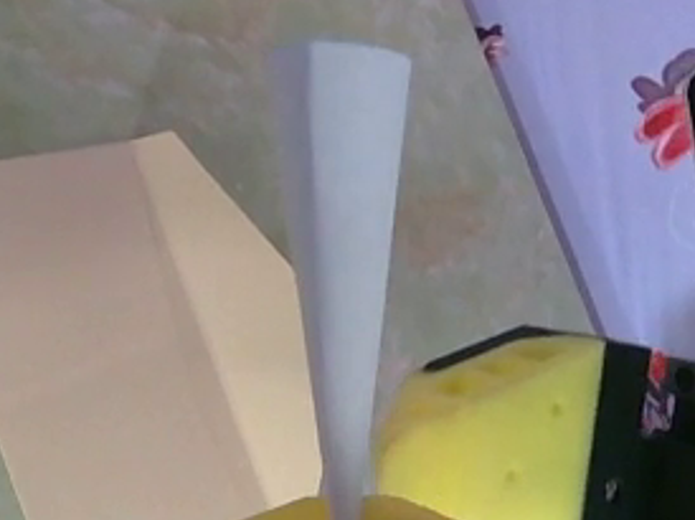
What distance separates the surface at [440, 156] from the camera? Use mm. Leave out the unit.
644
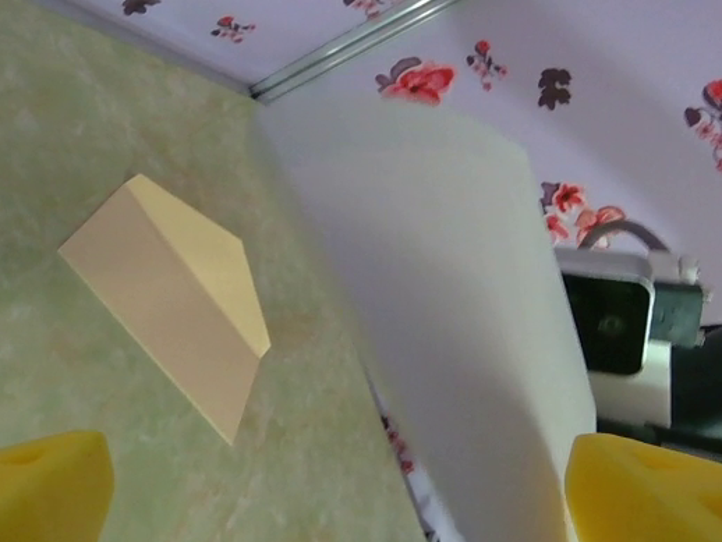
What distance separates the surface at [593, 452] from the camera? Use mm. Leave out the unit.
90
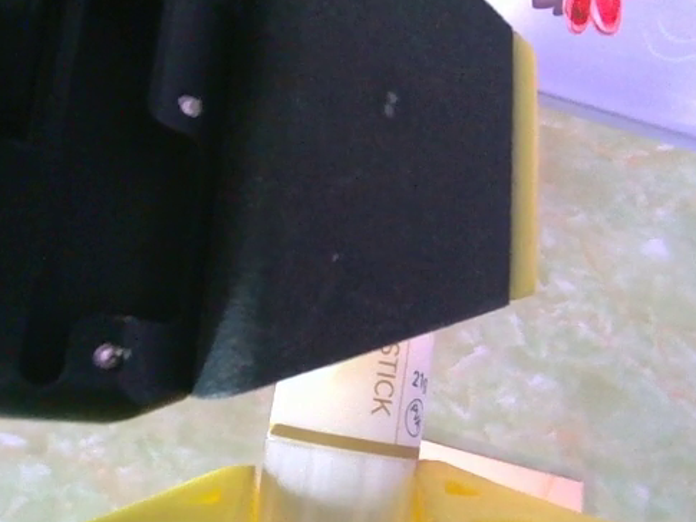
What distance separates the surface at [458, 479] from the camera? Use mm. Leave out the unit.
84
